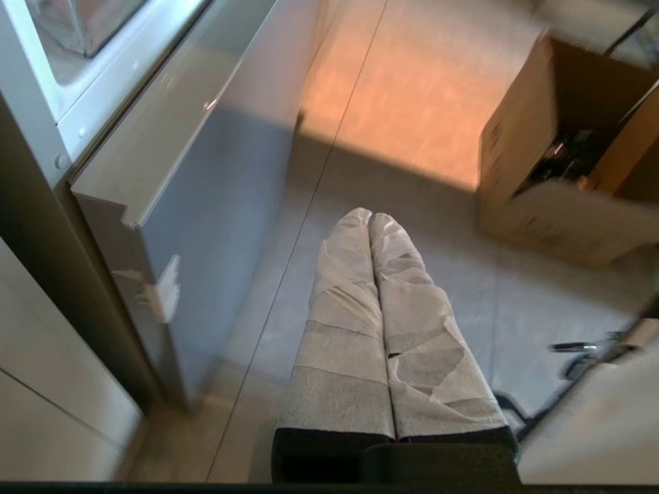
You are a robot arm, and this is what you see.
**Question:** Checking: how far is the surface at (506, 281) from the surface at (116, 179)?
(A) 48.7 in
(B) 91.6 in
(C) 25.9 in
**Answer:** A

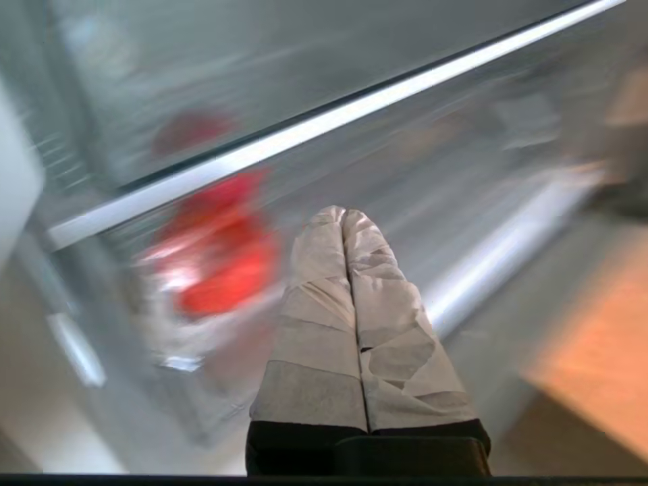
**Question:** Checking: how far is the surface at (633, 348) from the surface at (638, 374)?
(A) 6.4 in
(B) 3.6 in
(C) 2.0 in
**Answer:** B

